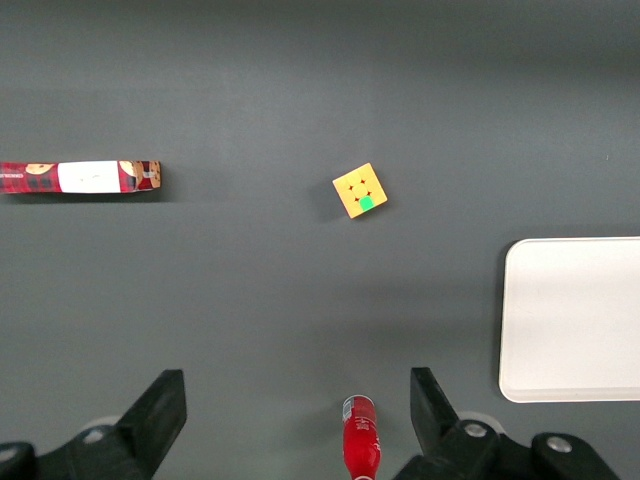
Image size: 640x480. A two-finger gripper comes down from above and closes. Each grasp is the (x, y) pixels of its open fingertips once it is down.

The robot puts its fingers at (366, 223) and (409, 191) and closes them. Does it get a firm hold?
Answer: No

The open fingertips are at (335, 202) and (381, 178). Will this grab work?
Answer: Yes

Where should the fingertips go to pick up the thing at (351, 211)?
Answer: [[334, 202], [382, 178]]

